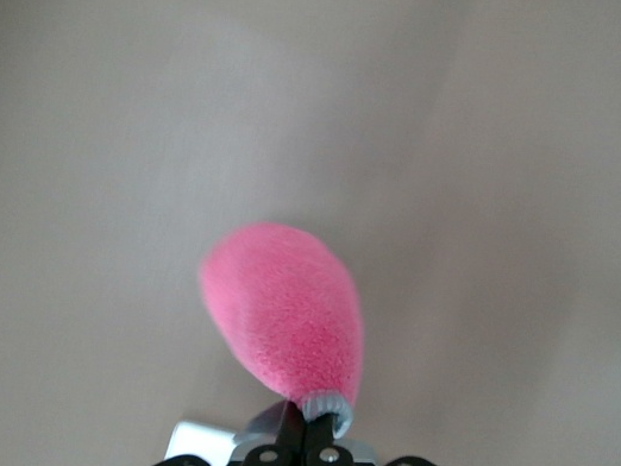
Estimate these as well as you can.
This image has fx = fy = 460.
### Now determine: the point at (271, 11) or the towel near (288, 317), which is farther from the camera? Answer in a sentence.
Between the towel near (288, 317) and the point at (271, 11), the one that lies farther from the camera is the point at (271, 11).

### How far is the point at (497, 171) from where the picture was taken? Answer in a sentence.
Seen from the camera, the point at (497, 171) lies at a depth of 49.0 cm.

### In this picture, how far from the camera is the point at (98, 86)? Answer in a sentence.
From the lens, the point at (98, 86) is about 44.9 cm away.

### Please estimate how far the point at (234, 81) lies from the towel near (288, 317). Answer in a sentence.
The straight-line distance between the point at (234, 81) and the towel near (288, 317) is 35.2 cm.

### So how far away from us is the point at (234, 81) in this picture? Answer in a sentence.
Measured from the camera, the point at (234, 81) is 46.2 cm away.

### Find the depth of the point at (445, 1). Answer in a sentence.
From the lens, the point at (445, 1) is about 48.1 cm away.

